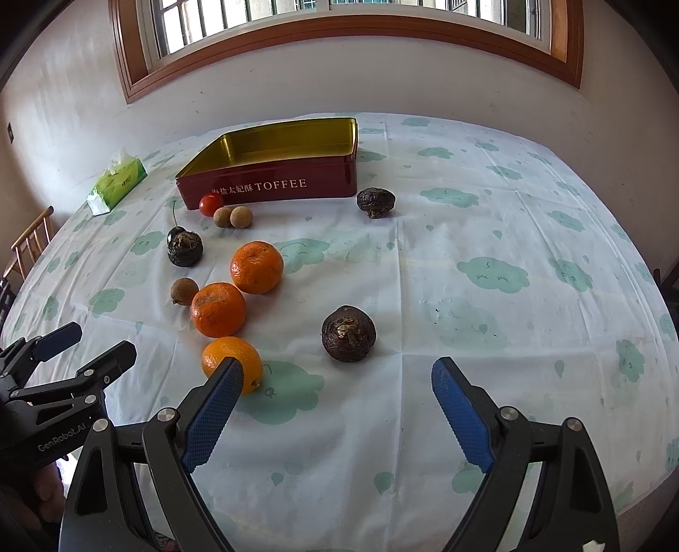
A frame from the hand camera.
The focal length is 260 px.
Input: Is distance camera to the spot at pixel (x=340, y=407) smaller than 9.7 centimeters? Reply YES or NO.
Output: NO.
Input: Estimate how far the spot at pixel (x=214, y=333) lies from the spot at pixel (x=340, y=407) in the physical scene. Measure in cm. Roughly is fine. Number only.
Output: 10
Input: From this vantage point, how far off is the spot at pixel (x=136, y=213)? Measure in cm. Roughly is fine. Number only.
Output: 33
